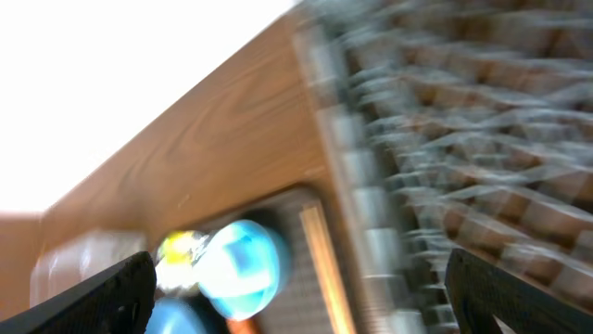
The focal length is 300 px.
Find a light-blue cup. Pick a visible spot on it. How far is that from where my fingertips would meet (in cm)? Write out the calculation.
Where the fingertips would meet: at (293, 276), depth ≈ 9.5 cm
Light-blue cup: at (244, 263), depth ≈ 37.4 cm
Forward = object depth - fingertip depth = 37.4 - 9.5 = 27.9 cm
Right of the fingertips ≈ -6.2 cm
Down from the fingertips ≈ 8.8 cm
Distance = √(forward² + right² + down²) = √(27.9² + (-6.2)² + 8.8²) = 29.9 cm
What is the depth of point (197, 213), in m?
0.540
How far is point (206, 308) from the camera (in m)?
0.484
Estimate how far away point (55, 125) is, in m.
0.596
